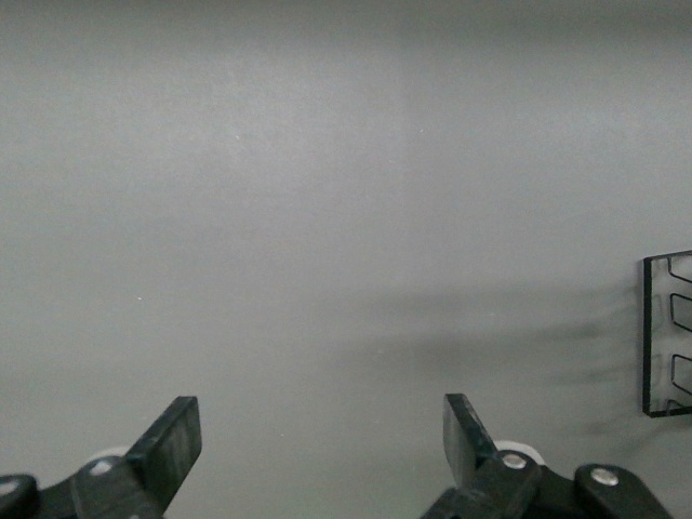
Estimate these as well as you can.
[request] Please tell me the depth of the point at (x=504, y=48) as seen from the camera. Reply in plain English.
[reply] The point at (x=504, y=48) lies at roughly 503 mm from the camera.
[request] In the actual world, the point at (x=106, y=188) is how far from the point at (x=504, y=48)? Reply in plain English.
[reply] distance from the point at (x=106, y=188) to the point at (x=504, y=48) is roughly 523 mm
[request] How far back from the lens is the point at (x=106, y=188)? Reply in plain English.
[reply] The z-distance from the camera to the point at (x=106, y=188) is 528 mm.
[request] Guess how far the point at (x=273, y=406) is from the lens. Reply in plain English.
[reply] Seen from the camera, the point at (x=273, y=406) lies at a depth of 578 mm.
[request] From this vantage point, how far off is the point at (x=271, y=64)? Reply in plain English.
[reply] Measured from the camera, the point at (x=271, y=64) is 505 mm away.
